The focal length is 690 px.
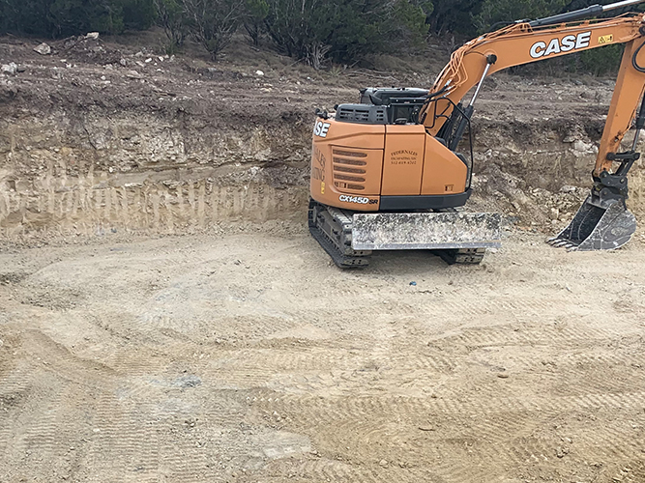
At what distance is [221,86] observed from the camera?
12285mm

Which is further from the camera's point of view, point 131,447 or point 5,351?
point 5,351

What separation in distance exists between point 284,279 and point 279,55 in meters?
9.50

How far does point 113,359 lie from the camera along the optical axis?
611cm

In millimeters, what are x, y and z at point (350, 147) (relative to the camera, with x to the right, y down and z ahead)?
(321, -1134, 8370)

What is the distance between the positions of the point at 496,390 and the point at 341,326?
1.73 m

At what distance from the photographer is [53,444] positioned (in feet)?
15.8

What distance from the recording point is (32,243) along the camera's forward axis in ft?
31.1

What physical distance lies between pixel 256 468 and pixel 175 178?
254 inches

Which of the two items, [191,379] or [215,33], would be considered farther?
[215,33]

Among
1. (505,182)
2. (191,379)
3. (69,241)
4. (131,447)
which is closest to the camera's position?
(131,447)

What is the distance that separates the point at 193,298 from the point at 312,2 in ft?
33.9

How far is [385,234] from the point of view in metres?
8.51

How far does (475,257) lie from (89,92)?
613 cm

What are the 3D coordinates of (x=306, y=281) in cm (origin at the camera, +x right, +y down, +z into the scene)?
(-21, 48, 831)

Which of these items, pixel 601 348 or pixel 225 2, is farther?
pixel 225 2

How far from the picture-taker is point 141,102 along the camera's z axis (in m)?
10.3

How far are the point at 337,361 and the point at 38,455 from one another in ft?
8.87

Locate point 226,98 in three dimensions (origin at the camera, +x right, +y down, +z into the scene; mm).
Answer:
(-1592, -2376, 11274)

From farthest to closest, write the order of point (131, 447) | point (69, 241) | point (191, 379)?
point (69, 241) > point (191, 379) > point (131, 447)

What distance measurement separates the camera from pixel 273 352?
21.1 ft

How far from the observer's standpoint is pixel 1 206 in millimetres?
9457

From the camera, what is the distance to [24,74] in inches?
425
